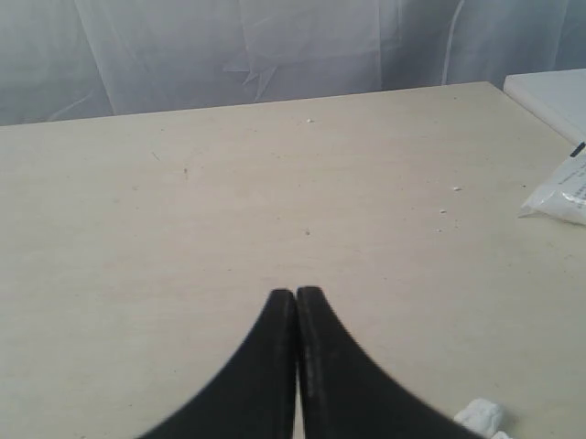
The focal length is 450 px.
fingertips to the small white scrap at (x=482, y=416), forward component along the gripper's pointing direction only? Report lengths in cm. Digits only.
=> 9.4
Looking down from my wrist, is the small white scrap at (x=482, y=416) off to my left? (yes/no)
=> No.
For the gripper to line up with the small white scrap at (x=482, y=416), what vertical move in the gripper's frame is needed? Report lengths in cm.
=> down: 12.8
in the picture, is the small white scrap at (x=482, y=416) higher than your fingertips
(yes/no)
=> No.
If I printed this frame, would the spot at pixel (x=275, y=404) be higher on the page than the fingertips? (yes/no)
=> No.
